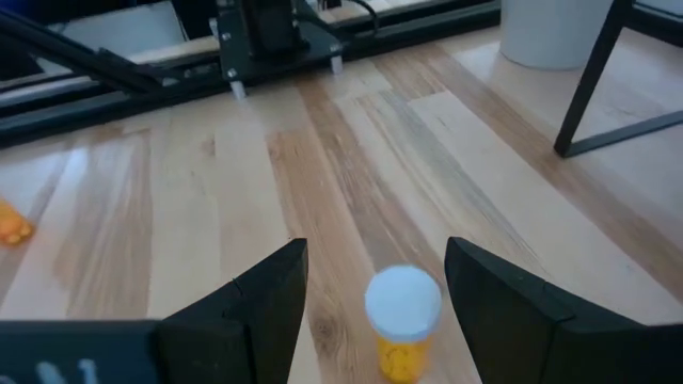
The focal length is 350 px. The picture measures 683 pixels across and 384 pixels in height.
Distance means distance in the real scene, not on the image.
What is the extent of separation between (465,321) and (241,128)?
27.6cm

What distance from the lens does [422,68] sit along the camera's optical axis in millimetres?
358

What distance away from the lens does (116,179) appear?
28.4cm

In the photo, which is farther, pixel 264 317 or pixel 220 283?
pixel 220 283

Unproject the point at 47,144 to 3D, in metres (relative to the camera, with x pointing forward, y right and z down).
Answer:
(0.336, -0.294, -0.049)

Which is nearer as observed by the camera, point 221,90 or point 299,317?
point 299,317

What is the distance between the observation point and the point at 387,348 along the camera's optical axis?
134mm

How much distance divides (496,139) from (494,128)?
14 millimetres

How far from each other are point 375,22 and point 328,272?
316mm

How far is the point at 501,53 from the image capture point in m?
0.363

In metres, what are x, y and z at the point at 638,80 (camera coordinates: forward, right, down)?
(0.300, 0.259, -0.100)

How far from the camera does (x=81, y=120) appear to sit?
0.343 metres

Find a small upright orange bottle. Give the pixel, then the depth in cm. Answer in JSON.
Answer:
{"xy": [402, 322], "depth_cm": 11.4}

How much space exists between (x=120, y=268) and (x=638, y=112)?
15.63 inches

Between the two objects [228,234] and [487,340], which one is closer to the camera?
[487,340]

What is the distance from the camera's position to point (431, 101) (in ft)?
1.027

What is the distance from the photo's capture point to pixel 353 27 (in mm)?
408

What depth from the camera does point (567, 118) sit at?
227 mm
